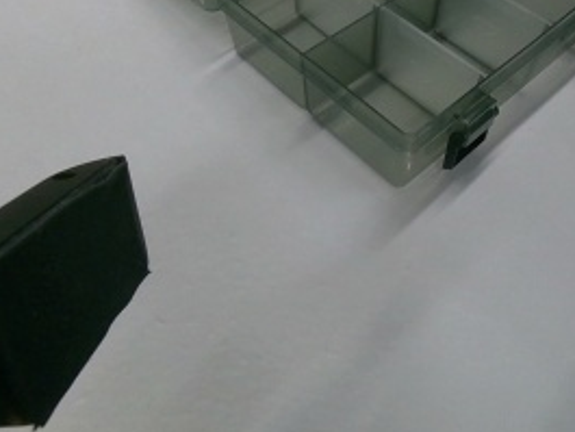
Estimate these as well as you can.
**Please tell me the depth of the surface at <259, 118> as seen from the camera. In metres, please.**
~0.244 metres.

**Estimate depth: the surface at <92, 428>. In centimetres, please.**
~17.8 centimetres.

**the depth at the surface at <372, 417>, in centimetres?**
~16.9 centimetres.

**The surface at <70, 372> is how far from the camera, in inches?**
~2.9 inches.

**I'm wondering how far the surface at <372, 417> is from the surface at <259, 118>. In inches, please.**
~5.9 inches.

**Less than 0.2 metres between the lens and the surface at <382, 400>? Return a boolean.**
True

